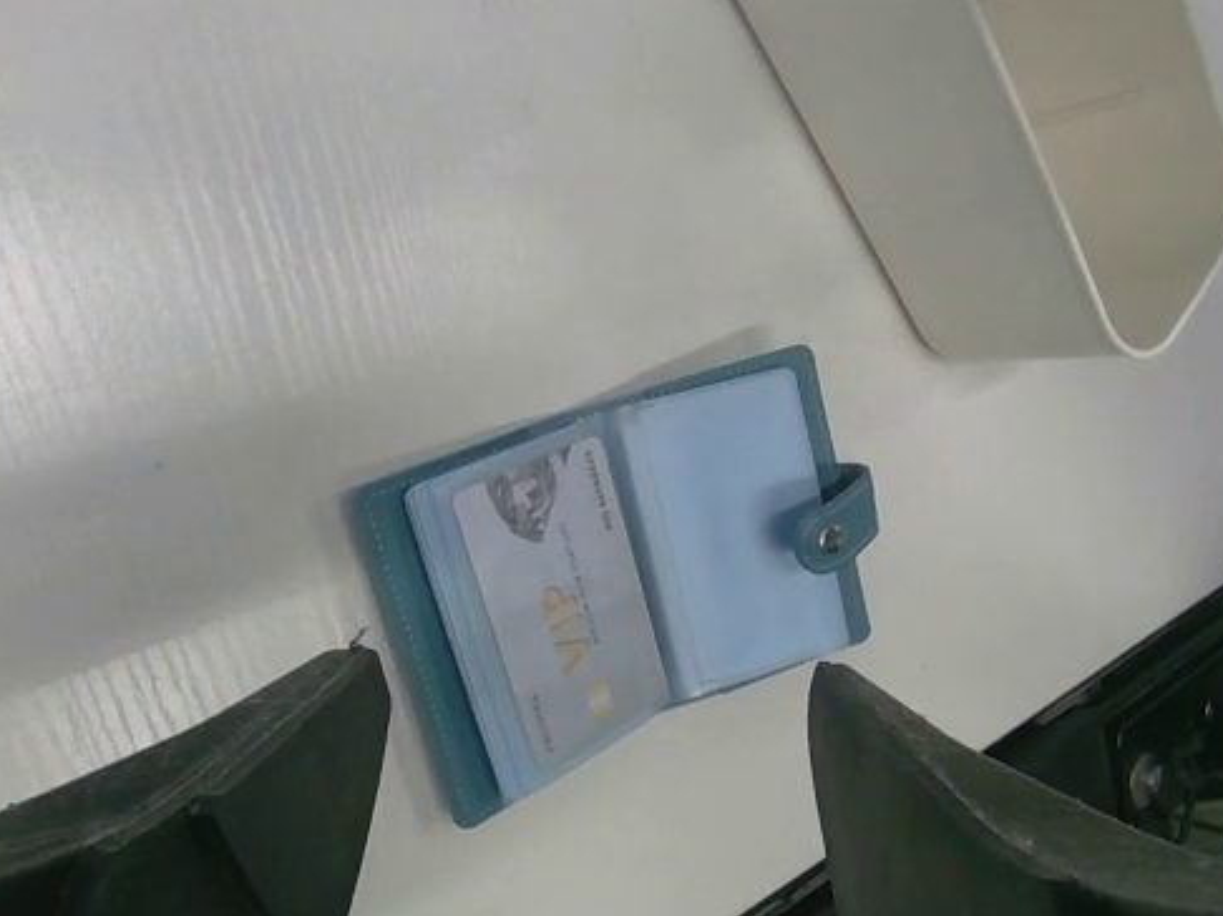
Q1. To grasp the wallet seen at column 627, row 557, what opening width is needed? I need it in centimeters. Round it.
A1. I'd say 10 cm.

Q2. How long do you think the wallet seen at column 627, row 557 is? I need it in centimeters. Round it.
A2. My estimate is 15 cm.

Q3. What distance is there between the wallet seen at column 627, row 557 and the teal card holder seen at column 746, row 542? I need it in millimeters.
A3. Approximately 40 mm.

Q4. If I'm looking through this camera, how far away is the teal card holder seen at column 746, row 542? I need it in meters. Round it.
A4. Roughly 0.32 m from the viewpoint.

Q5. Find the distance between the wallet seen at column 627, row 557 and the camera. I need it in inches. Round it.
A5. It's about 12 in away.

